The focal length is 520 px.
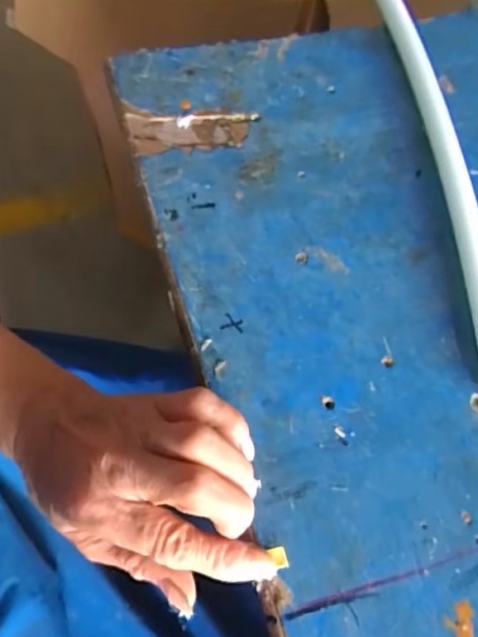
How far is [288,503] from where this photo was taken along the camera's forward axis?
0.764 feet

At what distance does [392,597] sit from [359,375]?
10.1 centimetres

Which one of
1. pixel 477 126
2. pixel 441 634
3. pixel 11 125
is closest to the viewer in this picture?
pixel 441 634

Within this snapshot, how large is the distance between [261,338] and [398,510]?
4.09 inches

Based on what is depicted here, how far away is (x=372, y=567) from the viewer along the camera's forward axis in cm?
22.4

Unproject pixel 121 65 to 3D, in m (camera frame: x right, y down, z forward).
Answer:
(-0.077, -0.166, 0.340)

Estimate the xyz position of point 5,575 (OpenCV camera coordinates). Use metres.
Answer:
(-0.138, 0.152, 0.305)

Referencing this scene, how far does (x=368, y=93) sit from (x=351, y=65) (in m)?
0.029

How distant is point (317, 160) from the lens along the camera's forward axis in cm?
32.0

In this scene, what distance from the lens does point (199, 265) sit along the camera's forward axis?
0.922ft

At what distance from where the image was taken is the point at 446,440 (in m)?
0.252

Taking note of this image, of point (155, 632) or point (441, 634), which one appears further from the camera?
point (155, 632)

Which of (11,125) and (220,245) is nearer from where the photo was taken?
(220,245)

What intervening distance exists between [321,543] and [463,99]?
29.9 cm

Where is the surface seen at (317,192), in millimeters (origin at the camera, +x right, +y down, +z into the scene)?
(47, -76, 310)

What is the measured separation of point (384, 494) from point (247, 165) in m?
0.200

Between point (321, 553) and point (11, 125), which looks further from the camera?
point (11, 125)

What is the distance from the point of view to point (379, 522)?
0.232 m

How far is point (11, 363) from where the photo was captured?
0.878 feet

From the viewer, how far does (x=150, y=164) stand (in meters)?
0.307

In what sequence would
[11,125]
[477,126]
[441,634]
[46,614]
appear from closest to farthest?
[441,634]
[46,614]
[477,126]
[11,125]

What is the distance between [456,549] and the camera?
230mm
